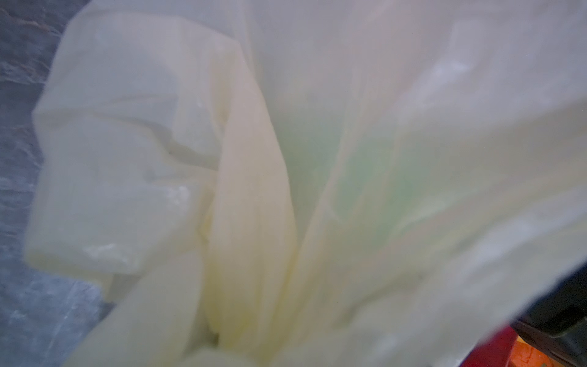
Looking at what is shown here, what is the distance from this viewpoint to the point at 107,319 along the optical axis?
9.6cm

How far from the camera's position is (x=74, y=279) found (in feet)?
0.34

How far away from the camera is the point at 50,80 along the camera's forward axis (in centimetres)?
10.4

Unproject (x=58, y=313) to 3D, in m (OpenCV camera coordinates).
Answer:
(-0.116, 0.063, 0.102)

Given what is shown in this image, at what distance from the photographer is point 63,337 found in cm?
10.3

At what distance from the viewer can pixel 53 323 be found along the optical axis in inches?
3.97

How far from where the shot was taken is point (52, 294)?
100mm

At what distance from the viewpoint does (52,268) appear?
0.10 m

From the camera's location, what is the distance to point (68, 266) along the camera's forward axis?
10.2 cm

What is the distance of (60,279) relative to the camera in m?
0.10
